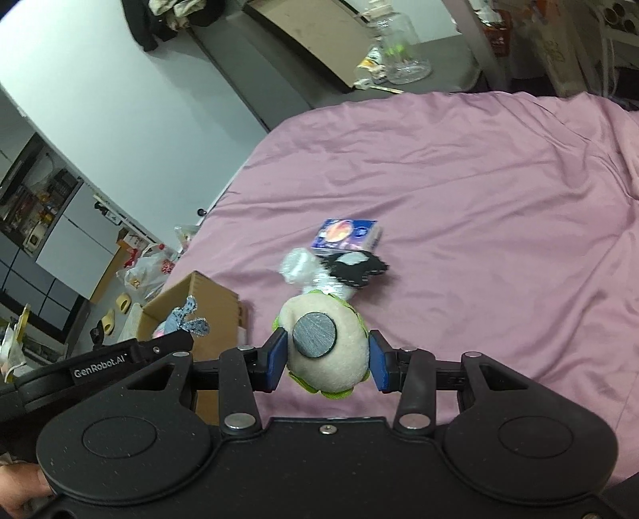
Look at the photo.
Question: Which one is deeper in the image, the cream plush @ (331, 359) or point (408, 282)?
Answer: point (408, 282)

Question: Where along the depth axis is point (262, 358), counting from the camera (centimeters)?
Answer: about 9.9 cm

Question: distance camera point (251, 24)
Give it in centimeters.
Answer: about 57.7 cm

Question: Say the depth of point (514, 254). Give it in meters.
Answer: about 0.241 m

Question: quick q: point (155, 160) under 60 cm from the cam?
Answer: no

